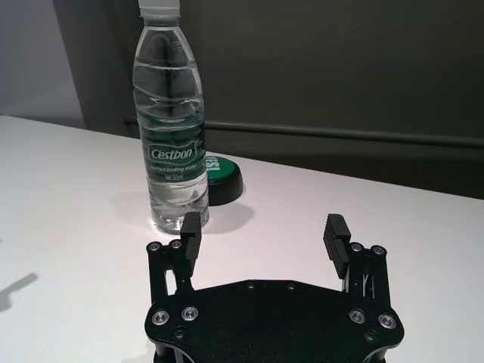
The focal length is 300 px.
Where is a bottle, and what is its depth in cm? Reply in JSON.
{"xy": [169, 97], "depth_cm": 24.8}
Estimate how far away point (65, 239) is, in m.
0.314
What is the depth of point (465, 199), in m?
0.400
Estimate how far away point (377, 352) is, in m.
0.095
